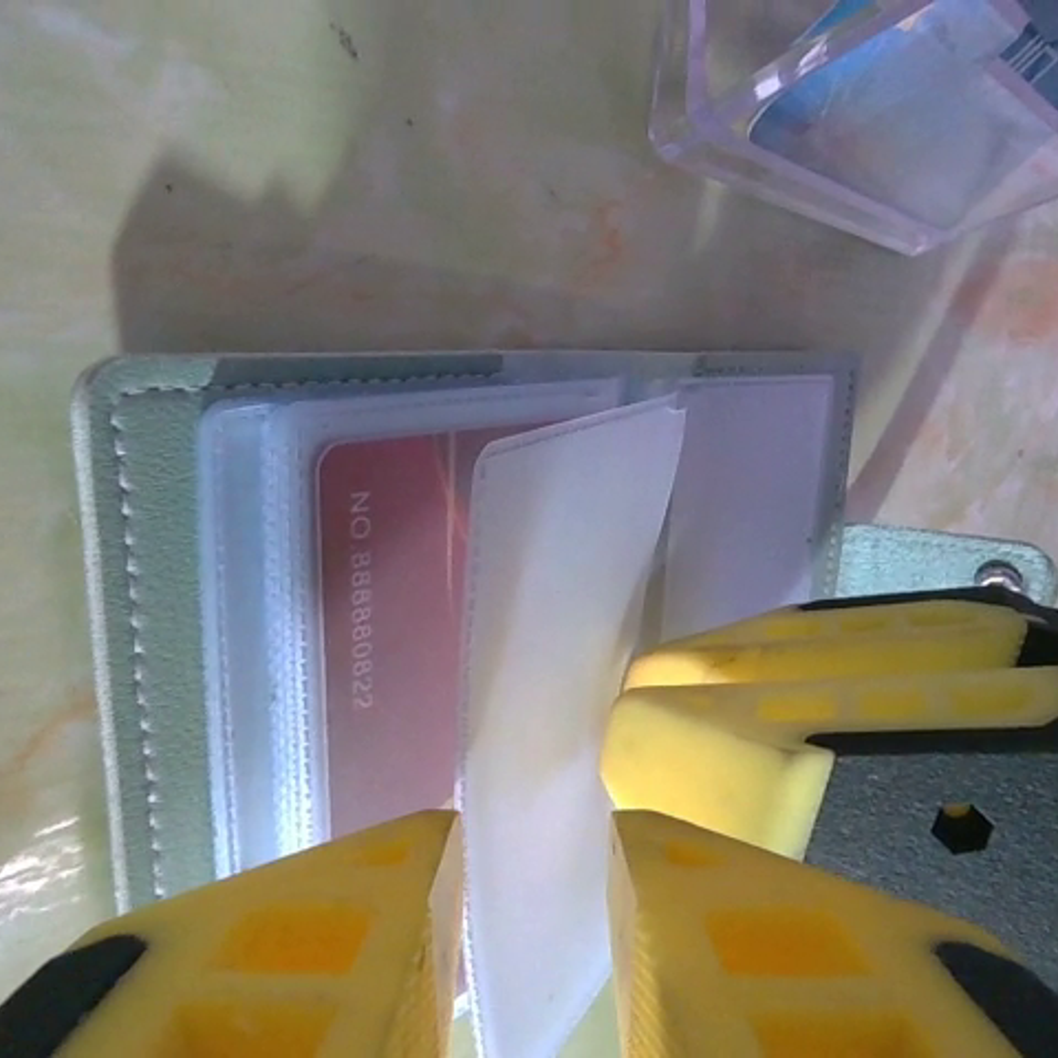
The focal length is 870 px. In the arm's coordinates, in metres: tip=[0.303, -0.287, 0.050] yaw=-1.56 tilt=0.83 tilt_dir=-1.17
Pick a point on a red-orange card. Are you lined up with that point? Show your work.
Red-orange card: pixel (382, 640)
Where the gripper would land if lowered vertically: (404, 728)
Error right in the image ≈ -0.003 m
Error up in the image ≈ 0.013 m
Image right, in the arm's axes = (cos(yaw), sin(yaw)) = (cos(-1.56), sin(-1.56)) = (0.011, -1.000)
Image up, in the arm's axes = (-sin(yaw), cos(yaw)) = (1.000, 0.011)
Move = error right × image right + error up × image up = -0.003 × (0.011, -1.000) + 0.013 × (1.000, 0.011) = (0.013, 0.003) m
New position = tip + move = (0.303, -0.287) + (0.013, 0.003) = (0.316, -0.284) m
Distance to move = √(0.013² + 0.003²) = 0.013 m
Lined up (within 0.02 m)? 0.013 < 0.02, so yes
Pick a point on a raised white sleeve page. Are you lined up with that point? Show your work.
Raised white sleeve page: pixel (558, 574)
Where the gripper would land if lowered vertically: (404, 728)
Error right in the image ≈ 0.029 m
Error up in the image ≈ 0.016 m
Image right, in the arm's axes = (cos(yaw), sin(yaw)) = (cos(-1.56), sin(-1.56)) = (0.011, -1.000)
Image up, in the arm's axes = (-sin(yaw), cos(yaw)) = (1.000, 0.011)
Move = error right × image right + error up × image up = 0.029 × (0.011, -1.000) + 0.016 × (1.000, 0.011) = (0.016, -0.029) m
New position = tip + move = (0.303, -0.287) + (0.016, -0.029) = (0.319, -0.316) m
Distance to move = √(0.016² + (-0.029)²) = 0.033 m
Lined up (within 0.02 m)? 0.033 ≥ 0.02, so no
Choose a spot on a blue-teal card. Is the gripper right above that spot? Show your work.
Blue-teal card: pixel (1054, 45)
Where the gripper would land if lowered vertically: (404, 728)
Error right in the image ≈ 0.128 m
Error up in the image ≈ 0.103 m
Image right, in the arm's axes = (cos(yaw), sin(yaw)) = (cos(-1.56), sin(-1.56)) = (0.011, -1.000)
Image up, in the arm's axes = (-sin(yaw), cos(yaw)) = (1.000, 0.011)
Move = error right × image right + error up × image up = 0.128 × (0.011, -1.000) + 0.103 × (1.000, 0.011) = (0.104, -0.127) m
New position = tip + move = (0.303, -0.287) + (0.104, -0.127) = (0.407, -0.414) m
Distance to move = √(0.104² + (-0.127)²) = 0.164 m
Lined up (within 0.02 m)? 0.164 ≥ 0.02, so no
